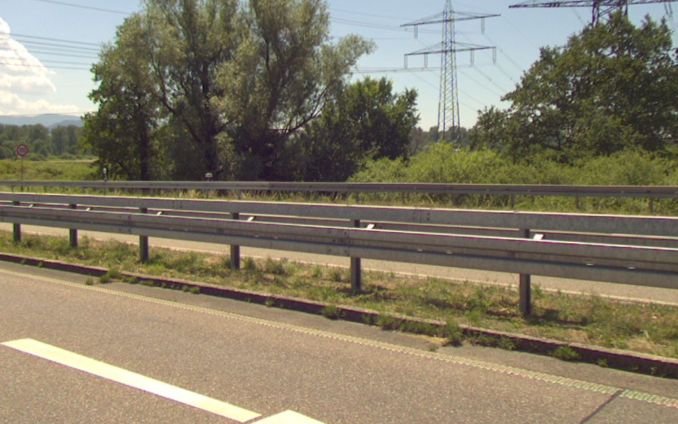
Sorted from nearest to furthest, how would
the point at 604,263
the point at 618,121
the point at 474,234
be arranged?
the point at 604,263, the point at 474,234, the point at 618,121

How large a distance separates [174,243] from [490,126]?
3841 centimetres

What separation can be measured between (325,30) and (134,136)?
1569 centimetres

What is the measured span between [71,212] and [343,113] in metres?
45.3

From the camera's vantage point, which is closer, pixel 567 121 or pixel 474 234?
pixel 474 234

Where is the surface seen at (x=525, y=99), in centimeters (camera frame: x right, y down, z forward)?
(1198, -712, 4511)

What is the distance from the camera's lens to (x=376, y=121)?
54227mm

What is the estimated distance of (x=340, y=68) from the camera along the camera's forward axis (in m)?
44.3

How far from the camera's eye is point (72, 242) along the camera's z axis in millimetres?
11348

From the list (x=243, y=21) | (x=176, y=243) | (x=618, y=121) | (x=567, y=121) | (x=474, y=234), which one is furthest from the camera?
(x=567, y=121)

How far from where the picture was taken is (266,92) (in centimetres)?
4011

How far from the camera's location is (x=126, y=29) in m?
40.1

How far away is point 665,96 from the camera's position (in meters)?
41.5

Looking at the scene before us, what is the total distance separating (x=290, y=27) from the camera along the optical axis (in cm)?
4420

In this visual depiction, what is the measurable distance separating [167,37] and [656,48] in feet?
97.2

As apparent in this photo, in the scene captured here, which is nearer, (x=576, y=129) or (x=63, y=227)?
(x=63, y=227)

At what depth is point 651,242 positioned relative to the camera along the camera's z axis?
222 inches

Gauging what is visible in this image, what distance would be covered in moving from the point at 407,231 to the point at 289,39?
122 feet

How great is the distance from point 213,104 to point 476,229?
115ft

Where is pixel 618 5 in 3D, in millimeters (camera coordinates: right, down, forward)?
(17181, -12342, 42950)

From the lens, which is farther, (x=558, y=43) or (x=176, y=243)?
(x=558, y=43)

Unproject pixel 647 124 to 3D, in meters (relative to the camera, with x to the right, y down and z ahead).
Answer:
(19.90, -5.57, 45.79)

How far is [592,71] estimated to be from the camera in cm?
4282
